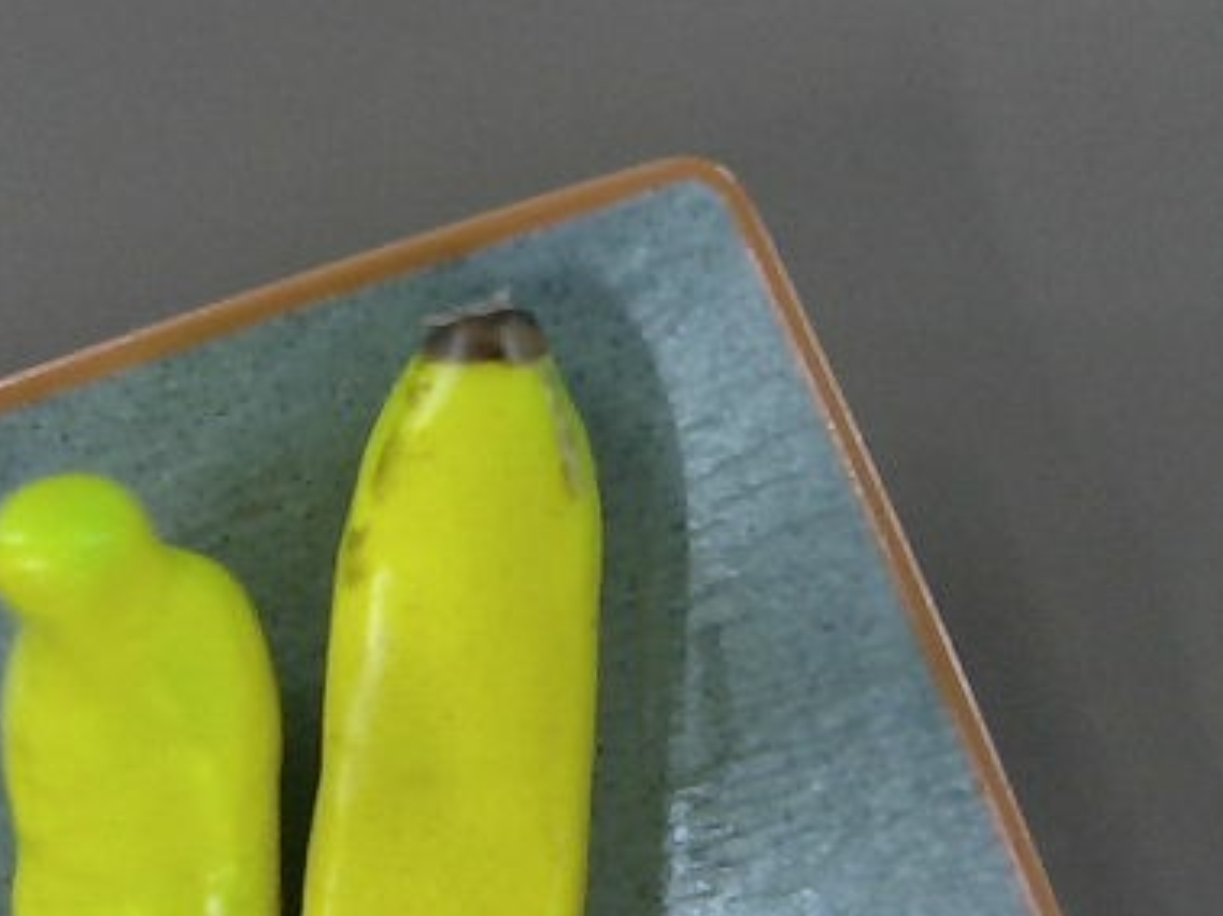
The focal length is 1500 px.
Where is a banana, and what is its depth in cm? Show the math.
Pixel: (450, 830)
Edges: (322, 748), (589, 773)
Size in the image = sqrt((589 - 322)**2 + (773 - 748)**2) = 268 px
Real size ~ 3.4 cm
Depth = focal length * real size / size in the image = 1500 * 3.4 / 268 = 19.0 cm
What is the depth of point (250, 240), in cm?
26.9
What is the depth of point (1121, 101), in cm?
28.1
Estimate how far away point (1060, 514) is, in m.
0.271
